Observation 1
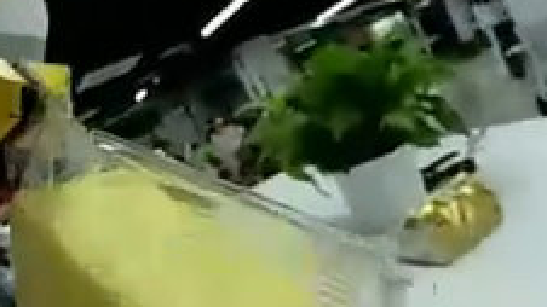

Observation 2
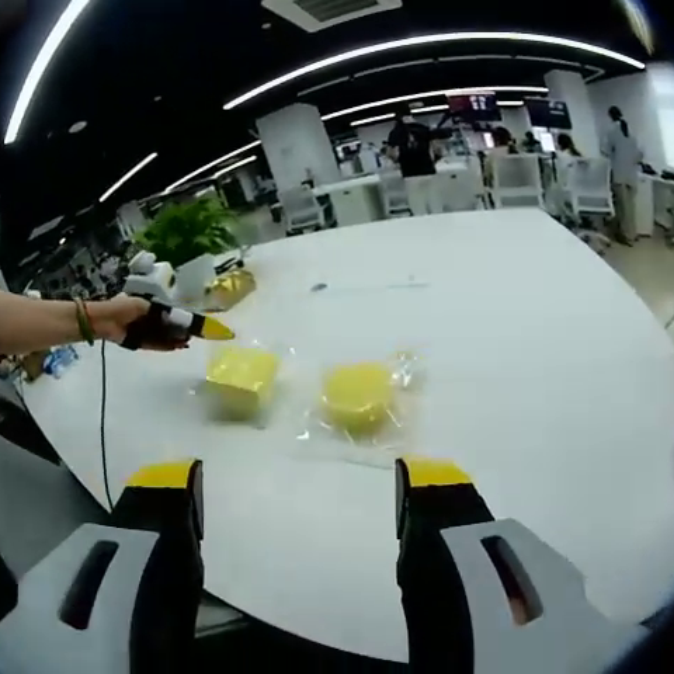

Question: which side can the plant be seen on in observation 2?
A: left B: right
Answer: A

